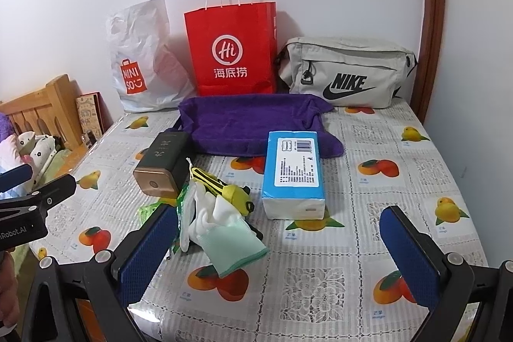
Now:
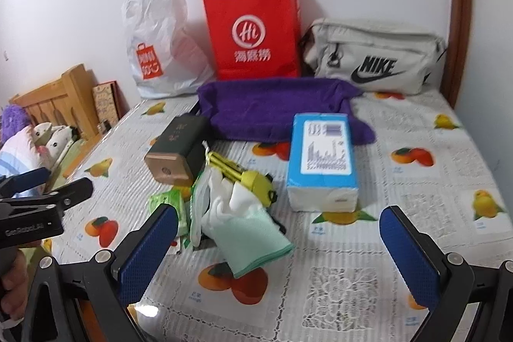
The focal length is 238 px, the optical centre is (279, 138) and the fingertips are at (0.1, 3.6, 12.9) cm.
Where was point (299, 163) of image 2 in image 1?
[272, 177]
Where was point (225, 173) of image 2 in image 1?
[207, 187]
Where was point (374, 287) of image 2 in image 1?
[341, 285]
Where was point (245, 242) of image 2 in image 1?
[228, 247]
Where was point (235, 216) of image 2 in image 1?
[218, 225]
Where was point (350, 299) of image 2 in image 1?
[320, 295]
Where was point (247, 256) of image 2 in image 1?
[230, 259]
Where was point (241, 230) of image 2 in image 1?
[224, 237]
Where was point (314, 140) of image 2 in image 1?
[286, 156]
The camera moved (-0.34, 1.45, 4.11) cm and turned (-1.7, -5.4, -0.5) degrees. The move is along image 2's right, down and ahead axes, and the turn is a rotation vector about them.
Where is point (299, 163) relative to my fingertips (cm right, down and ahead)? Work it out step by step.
Same point in image 1: (272, 177)
Lens distortion: small
Corrected for the turn = (272, 177) rotated by (1.7, 5.4, 0.5) degrees = (294, 170)
Shift in y = 170 - 163 = 7 px, too small to triangulate
Depth ≈ 31.0 cm
Right of the camera = (x - centre x) * depth / focal length = (299 - 279) * 31.0 / 238 = 2.6 cm
Down from the camera = (y - centre y) * depth / focal length = (163 - 138) * 31.0 / 238 = 3.3 cm
From the fingertips = (right, down, depth) - fingertips = (2.6, 3.3, 31.0) - (0.1, 3.6, 12.9) = (2.5, -0.3, 18.1) cm
Is that point where the fingertips would close? no
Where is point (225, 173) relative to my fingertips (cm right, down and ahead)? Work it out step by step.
Same point in image 1: (207, 187)
Lens distortion: small
Corrected for the turn = (207, 187) rotated by (1.7, 5.4, 0.5) degrees = (231, 178)
Shift in x = 231 - 225 = 6 px, too small to triangulate
Depth ≈ 28.8 cm
Right of the camera ≈ -6.7 cm
Down from the camera ≈ 4.4 cm
From the fingertips = (right, down, depth) - fingertips = (-6.7, 4.4, 28.8) - (0.1, 3.6, 12.9) = (-6.8, 0.8, 15.9) cm
Is that point where the fingertips would close? no
